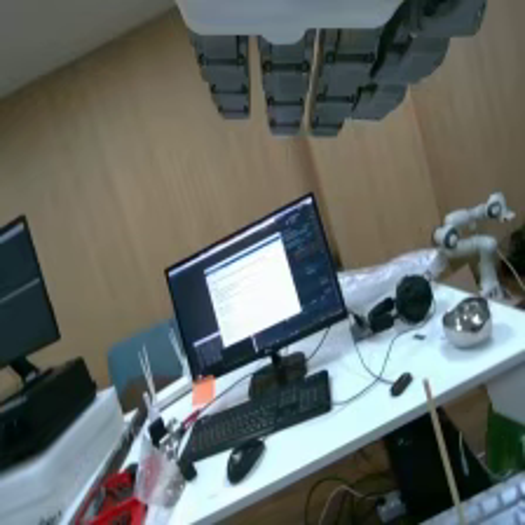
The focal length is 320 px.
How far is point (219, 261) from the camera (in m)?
1.096
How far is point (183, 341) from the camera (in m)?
1.112
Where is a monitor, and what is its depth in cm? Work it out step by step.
Pixel: (270, 284)
Endpoints: (179, 331), (329, 256)
Size in pixels = √((329 - 179)² + (331 - 256)²) = 168 px
Physical size ≈ 54.9 cm
Distance from the camera = focal length × physical size / size in pixels = 320 × 54.9 / 168 = 104.6 cm
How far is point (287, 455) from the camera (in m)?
0.744
